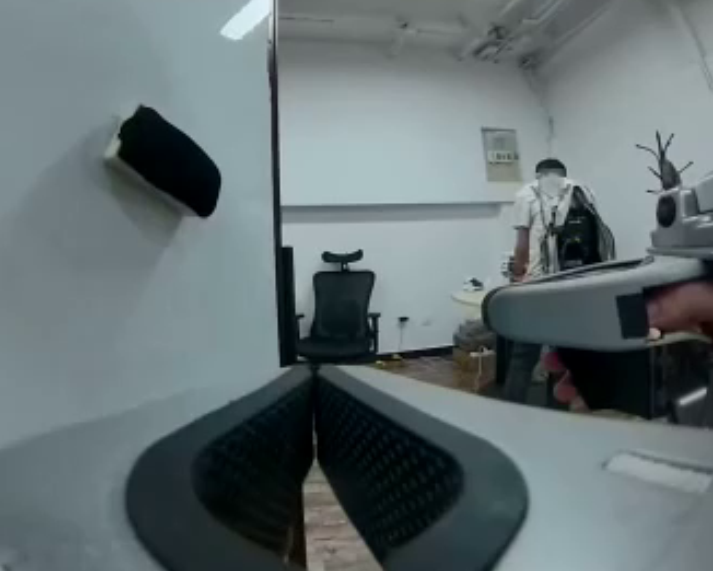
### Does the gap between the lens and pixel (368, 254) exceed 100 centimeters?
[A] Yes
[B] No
[A]

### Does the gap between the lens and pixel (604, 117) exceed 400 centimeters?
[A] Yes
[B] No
[B]

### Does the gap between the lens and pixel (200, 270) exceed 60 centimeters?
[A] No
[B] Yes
[A]

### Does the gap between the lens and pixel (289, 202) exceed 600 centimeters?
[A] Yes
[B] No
[B]

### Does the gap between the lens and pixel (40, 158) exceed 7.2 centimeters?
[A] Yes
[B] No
[A]

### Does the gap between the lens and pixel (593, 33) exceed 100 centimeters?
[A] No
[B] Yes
[B]

